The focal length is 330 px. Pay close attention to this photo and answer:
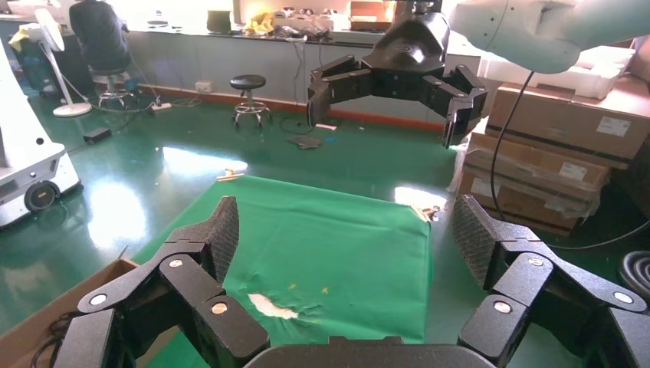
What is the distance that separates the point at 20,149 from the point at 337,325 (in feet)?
7.40

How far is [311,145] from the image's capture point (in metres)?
2.90

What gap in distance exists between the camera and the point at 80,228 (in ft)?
6.29

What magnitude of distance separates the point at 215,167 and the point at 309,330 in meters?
2.19

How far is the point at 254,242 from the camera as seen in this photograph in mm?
735

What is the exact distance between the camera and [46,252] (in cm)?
174.8

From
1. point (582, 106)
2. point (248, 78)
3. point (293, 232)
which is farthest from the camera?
point (248, 78)

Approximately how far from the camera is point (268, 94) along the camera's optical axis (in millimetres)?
3563

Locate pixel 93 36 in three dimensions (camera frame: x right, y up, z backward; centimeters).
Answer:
(-225.9, 148.0, -321.7)

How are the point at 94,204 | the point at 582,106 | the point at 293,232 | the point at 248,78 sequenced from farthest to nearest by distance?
the point at 248,78
the point at 94,204
the point at 582,106
the point at 293,232

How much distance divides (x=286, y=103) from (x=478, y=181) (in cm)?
223.8

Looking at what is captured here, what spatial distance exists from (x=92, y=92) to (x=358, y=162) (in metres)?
3.36

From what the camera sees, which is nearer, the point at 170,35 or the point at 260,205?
the point at 260,205

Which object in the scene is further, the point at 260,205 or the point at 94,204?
the point at 94,204

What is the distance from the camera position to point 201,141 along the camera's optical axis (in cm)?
291.5

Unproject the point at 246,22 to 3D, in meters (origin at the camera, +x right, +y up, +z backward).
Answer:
(-0.804, 1.679, -3.363)

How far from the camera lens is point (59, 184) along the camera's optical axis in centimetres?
209.6

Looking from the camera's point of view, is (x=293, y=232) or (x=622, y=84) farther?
(x=622, y=84)

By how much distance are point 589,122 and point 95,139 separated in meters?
3.51

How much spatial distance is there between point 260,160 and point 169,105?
1708 mm

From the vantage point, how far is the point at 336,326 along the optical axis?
0.57m

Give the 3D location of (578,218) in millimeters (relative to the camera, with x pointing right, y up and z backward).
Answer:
(1340, -159, -1753)

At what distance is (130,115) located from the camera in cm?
339.2
